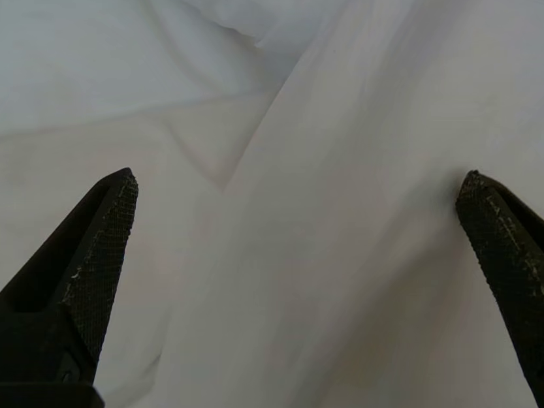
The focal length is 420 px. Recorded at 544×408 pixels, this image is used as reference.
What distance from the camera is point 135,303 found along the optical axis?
22.7 centimetres

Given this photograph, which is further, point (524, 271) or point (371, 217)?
point (371, 217)

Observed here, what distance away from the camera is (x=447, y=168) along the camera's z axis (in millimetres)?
134

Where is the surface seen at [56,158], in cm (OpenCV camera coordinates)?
(-14.1, -3.0, 27.5)

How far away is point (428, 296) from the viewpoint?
133 mm

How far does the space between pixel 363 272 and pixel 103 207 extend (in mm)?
81

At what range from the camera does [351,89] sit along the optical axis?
13.8 cm

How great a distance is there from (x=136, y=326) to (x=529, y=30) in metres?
0.218

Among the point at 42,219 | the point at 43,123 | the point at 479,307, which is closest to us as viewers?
the point at 479,307

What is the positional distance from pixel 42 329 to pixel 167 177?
0.193 metres

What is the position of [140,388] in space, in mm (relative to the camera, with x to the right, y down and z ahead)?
(-70, 98, 225)

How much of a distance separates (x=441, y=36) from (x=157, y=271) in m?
0.176

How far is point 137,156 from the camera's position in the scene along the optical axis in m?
0.269

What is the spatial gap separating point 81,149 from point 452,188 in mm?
233

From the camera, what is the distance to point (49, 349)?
70 millimetres

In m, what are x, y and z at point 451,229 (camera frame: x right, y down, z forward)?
(0.056, 0.008, 0.133)

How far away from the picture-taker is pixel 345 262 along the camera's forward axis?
13.9 centimetres

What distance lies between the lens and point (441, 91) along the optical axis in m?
0.142

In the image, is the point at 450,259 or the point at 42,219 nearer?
the point at 450,259

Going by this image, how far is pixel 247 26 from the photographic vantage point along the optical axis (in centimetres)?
25.0

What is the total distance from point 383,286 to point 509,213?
0.045 meters

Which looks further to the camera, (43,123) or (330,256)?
(43,123)

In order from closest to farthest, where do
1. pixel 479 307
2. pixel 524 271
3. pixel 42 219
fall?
1. pixel 524 271
2. pixel 479 307
3. pixel 42 219
